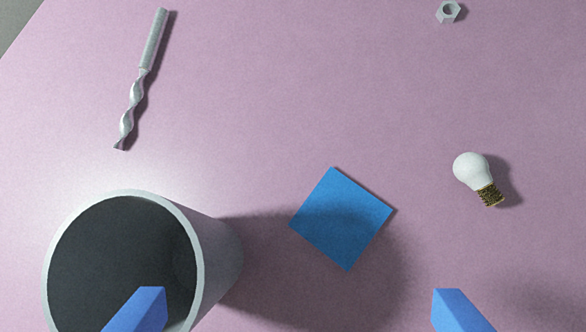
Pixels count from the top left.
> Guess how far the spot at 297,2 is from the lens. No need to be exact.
25cm
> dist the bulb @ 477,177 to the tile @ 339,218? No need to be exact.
8cm
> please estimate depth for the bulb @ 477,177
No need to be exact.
20cm
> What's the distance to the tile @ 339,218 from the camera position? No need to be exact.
22cm
